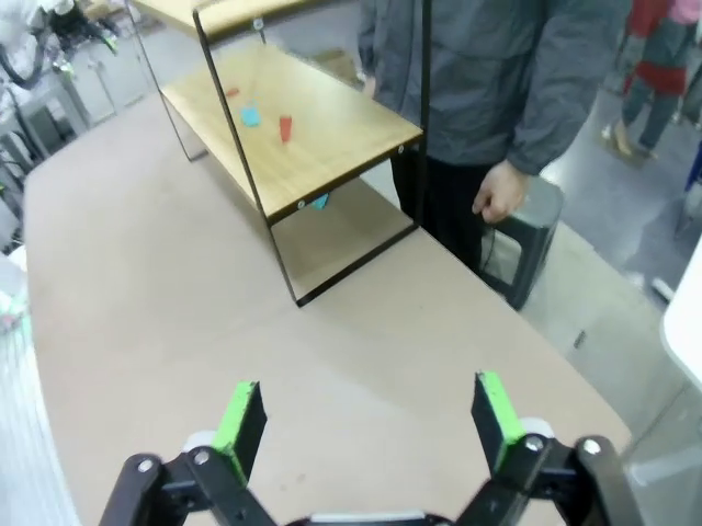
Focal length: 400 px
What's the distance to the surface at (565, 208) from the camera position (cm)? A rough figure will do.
163 centimetres
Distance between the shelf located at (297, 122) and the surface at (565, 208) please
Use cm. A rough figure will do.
159 centimetres
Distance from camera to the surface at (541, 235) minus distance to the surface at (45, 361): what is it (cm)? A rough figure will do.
66 centimetres
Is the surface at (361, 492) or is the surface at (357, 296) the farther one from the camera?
the surface at (357, 296)
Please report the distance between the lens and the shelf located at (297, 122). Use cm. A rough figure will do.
44 centimetres
